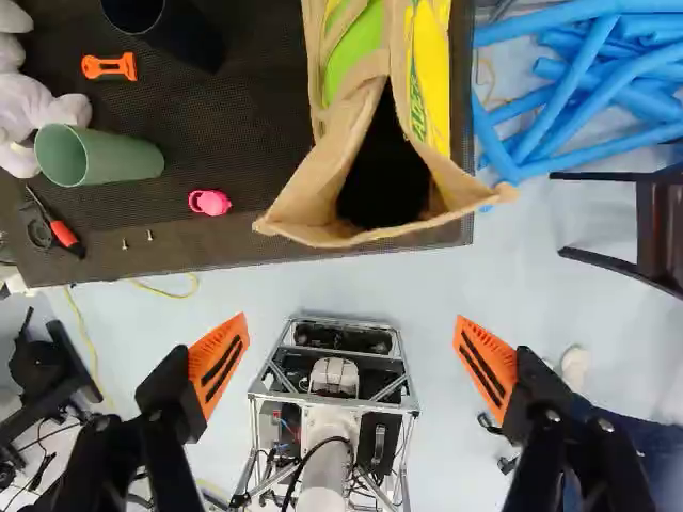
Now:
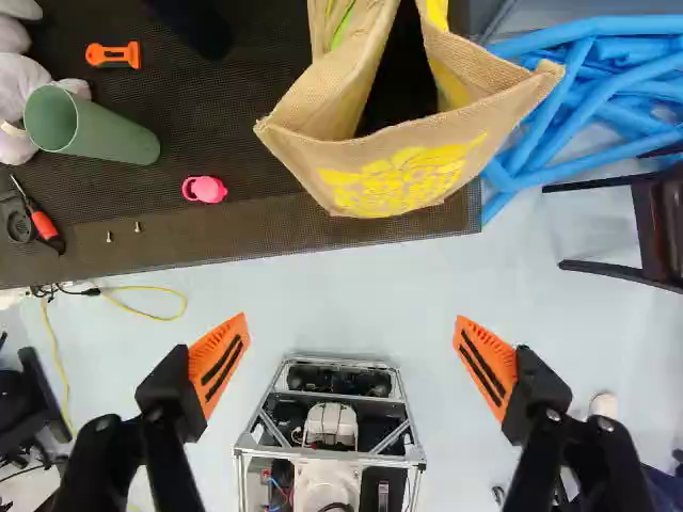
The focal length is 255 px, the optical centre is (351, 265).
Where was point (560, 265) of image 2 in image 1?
[560, 252]
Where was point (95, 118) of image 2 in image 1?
[101, 150]
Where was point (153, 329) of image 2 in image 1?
[168, 305]
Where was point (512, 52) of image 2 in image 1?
[534, 29]
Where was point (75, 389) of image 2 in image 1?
[102, 358]
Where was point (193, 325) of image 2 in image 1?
[206, 303]
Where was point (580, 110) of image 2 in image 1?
[597, 93]
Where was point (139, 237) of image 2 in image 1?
[152, 245]
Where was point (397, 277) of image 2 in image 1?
[398, 262]
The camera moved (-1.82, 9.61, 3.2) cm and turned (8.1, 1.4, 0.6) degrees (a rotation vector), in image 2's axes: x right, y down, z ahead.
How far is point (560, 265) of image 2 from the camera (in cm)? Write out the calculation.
Match in image 1: (560, 252)
Lens distortion: small
Without the rotation = (560, 252) rotated by (-8.1, -1.4, -0.6) degrees = (550, 286)
Disparity in y = 286 − 265 = 21 px
Pixels from centre = 286 − 265 = 21 px
Depth = (focal length × move down − pixels from centre × move ahead) ÷ disparity = (255 × 9.61 − 21 × 3.2) ÷ 21 = (2450.55 − 67.2) ÷ 21 = 2383.35 ÷ 21 = 113.5 cm
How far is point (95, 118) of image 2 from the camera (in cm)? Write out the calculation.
Match in image 1: (101, 150)
Lens distortion: too large to triangulate
Depth by eye ≈ 34.7 cm
